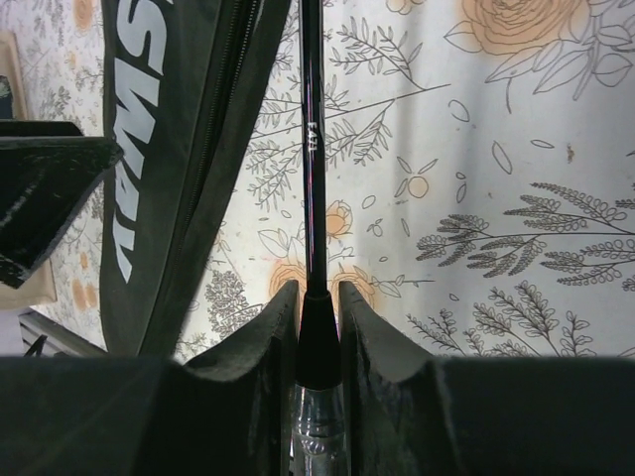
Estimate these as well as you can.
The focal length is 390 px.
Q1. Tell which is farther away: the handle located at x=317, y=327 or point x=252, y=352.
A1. the handle located at x=317, y=327

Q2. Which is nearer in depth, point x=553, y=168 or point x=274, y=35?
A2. point x=553, y=168

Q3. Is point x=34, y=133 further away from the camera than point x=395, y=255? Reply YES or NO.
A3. YES

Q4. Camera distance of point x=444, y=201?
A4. 0.158 m

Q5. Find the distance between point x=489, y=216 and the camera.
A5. 0.148 m

